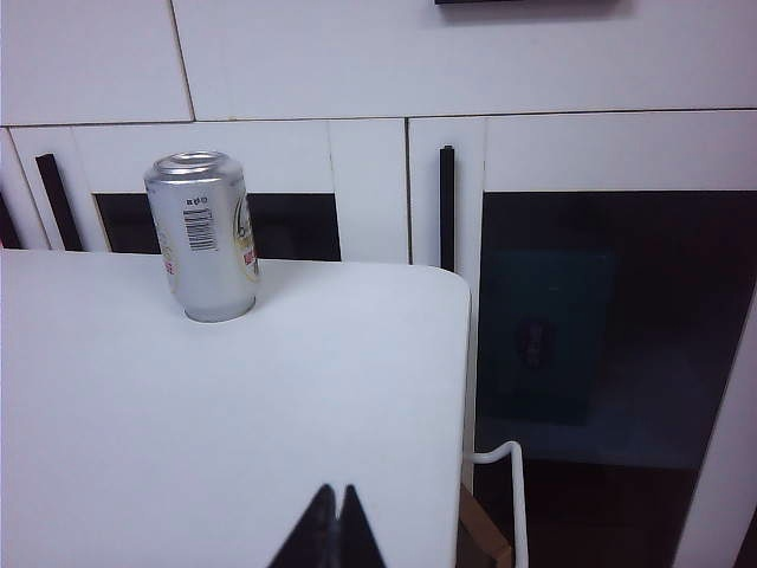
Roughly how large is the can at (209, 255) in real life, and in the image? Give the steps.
Physical span ≈ 12.3 cm
Edges: (188, 151), (222, 319)
Span in pixels = √((222 - 188)² + (319 - 151)²) = 171 px
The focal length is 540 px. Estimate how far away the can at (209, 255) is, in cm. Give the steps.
Depth = focal length × physical span / span in pixels = 540 × 12.3 / 171 = 38.8 cm
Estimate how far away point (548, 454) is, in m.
0.652
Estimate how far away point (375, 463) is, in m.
0.274
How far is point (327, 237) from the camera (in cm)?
54.7
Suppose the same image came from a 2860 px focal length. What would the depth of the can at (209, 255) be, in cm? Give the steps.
Depth = focal length × physical span / span in pixels = 2860 × 12.3 / 171 = 205.7 cm
